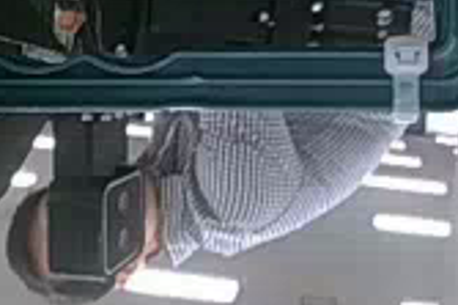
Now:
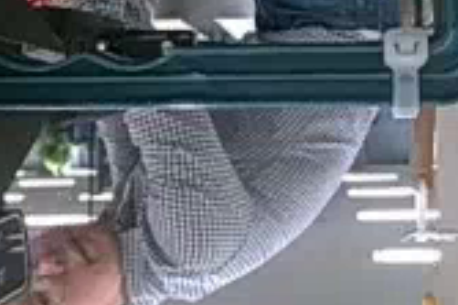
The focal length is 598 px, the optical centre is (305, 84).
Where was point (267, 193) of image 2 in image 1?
[317, 158]
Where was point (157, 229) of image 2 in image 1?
[206, 181]
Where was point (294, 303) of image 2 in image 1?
[296, 258]
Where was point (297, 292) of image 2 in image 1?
[300, 248]
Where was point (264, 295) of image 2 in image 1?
[267, 246]
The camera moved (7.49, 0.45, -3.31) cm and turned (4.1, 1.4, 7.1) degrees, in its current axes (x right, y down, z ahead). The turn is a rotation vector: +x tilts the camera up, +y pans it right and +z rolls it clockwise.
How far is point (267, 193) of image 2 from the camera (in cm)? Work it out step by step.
Same point in image 1: (317, 158)
Lens distortion: small
Corrected for the turn = (317, 158) rotated by (-4.1, -1.4, -7.1) degrees = (314, 201)
Parallax in x = 314 − 267 = 47 px
Pixels from centre = 314 − 305 = 9 px
Depth = (focal length × move right − pixels from centre × move ahead) / parallax = (598 × 7.49 − 9 × (-3.31)) / 47 = (4479.02 − (-29.79)) / 47 = 4508.81 / 47 = 95.9 cm
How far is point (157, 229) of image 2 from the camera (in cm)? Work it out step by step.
Same point in image 1: (206, 181)
Lens distortion: small
Corrected for the turn = (206, 181) rotated by (-4.1, -1.4, -7.1) degrees = (205, 239)
Parallax in x = 205 − 157 = 48 px
Pixels from centre = 205 − 305 = -100 px
Depth = (focal length × move right − pixels from centre × move ahead) / parallax = (598 × 7.49 − (-100) × (-3.31)) / 48 = (4479.02 − 331) / 48 = 4148.02 / 48 = 86.4 cm
